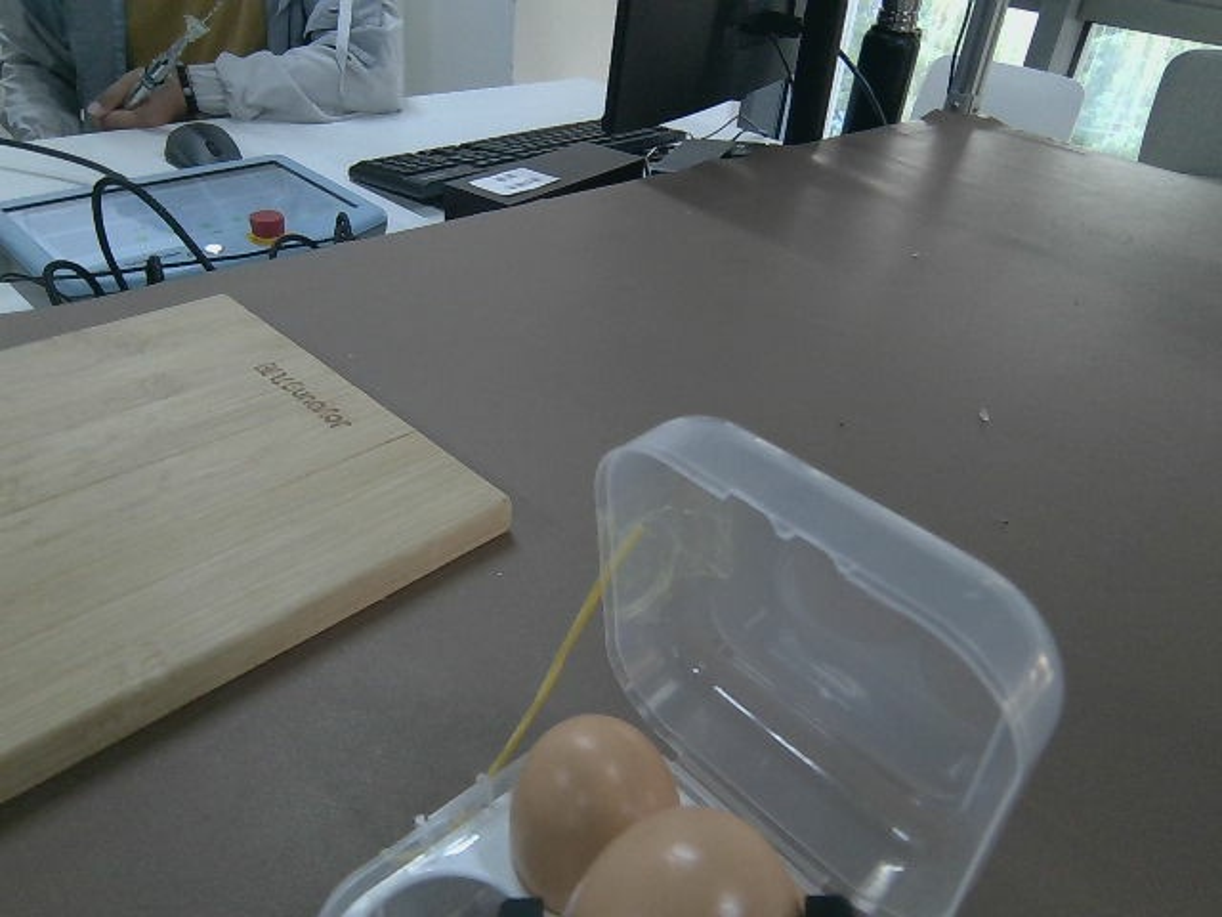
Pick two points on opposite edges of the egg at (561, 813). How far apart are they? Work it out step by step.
Physical size ≈ 4.2 cm
Opposite edges: (511, 860), (646, 736)
Size in pixels = sqrt((646 - 511)^2 + (860 - 736)^2) = 183 px
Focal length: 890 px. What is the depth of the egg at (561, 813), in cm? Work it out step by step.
Depth = focal length * physical size / size in pixels = 890 * 4.2 / 183 = 20.4 cm
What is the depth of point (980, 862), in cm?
25.5
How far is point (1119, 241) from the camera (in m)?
0.760
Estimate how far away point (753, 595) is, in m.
0.251
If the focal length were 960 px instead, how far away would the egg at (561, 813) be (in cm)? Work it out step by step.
Depth = focal length * physical size / size in pixels = 960 * 4.2 / 183 = 22.0 cm
